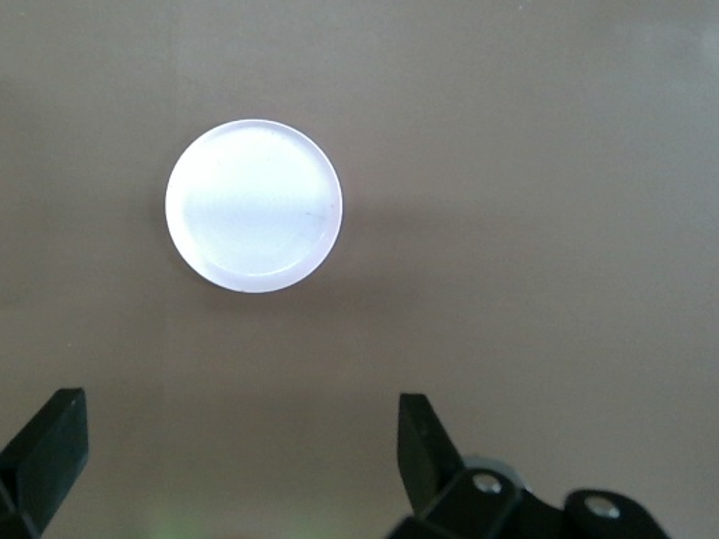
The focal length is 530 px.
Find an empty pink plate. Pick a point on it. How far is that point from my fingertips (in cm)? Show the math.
Where the fingertips would meet: at (247, 405), depth ≈ 16.4 cm
Empty pink plate: at (253, 205), depth ≈ 57.2 cm
Forward = object depth - fingertip depth = 57.2 - 16.4 = 40.8 cm
Right of the fingertips ≈ -2.0 cm
Down from the fingertips ≈ -6.6 cm
Distance = sqrt(forward^2 + right^2 + down^2) = sqrt(40.8^2 + (-2.0)^2 + (-6.6)^2) = 41.4 cm
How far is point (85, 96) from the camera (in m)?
0.55
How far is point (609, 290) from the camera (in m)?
0.60
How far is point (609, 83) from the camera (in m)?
0.56
